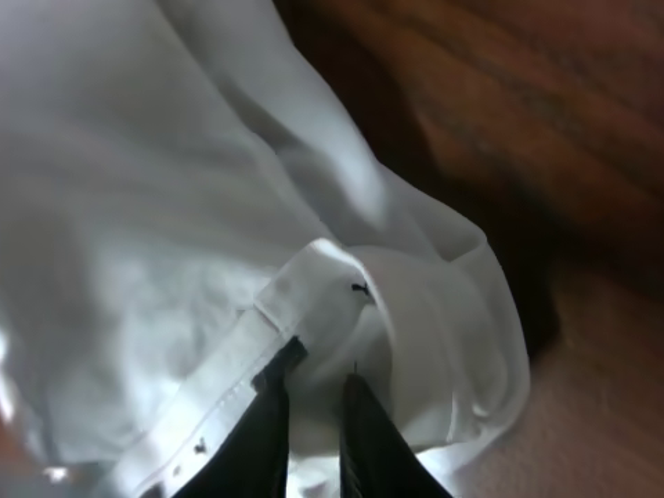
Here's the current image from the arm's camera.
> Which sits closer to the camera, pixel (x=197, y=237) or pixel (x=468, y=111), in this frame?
pixel (x=468, y=111)
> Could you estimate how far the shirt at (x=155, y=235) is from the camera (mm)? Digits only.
168
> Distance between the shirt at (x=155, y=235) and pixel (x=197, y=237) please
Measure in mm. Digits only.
18
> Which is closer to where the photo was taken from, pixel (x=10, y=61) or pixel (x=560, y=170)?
pixel (x=560, y=170)
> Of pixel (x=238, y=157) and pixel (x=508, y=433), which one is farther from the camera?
pixel (x=238, y=157)
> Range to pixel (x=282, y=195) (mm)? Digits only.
153
